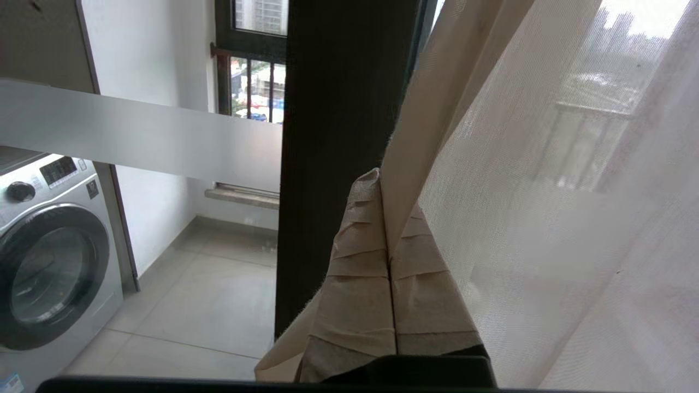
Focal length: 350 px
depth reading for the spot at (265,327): 1.62 m
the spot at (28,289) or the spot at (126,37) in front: the spot at (28,289)
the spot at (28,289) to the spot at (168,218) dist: 0.75 m
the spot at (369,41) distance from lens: 0.25 m
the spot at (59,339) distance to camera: 1.26 m
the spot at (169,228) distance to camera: 1.84 m
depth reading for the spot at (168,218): 1.83 m
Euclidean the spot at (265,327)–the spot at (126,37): 1.32 m
